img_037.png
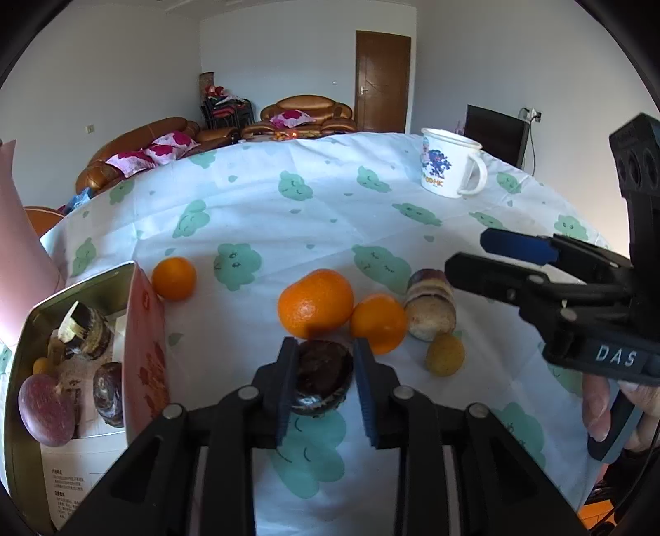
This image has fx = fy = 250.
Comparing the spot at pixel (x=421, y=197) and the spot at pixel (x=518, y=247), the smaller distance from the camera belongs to the spot at pixel (x=518, y=247).
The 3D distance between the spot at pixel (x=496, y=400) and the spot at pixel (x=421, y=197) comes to 30cm.
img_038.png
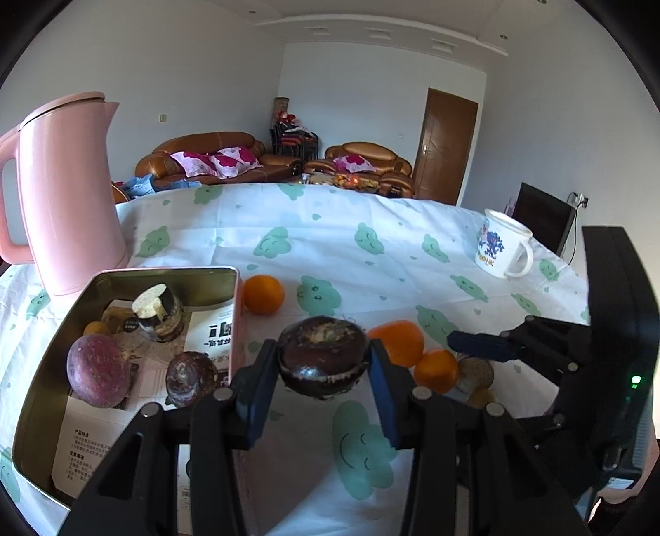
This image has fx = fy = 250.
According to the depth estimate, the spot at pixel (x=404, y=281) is 30cm from the camera.
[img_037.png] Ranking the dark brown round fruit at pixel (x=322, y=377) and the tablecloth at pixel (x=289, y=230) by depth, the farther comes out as the tablecloth.
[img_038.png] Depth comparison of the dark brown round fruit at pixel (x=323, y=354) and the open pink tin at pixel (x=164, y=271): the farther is the open pink tin.
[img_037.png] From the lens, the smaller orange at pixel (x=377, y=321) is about 14cm away.
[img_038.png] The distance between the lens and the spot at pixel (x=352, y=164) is 319cm.
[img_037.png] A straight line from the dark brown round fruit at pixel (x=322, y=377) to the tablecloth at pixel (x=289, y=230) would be 18cm long.
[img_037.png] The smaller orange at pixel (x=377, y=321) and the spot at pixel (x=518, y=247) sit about 11cm from each other.
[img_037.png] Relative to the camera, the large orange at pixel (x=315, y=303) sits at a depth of 14cm.
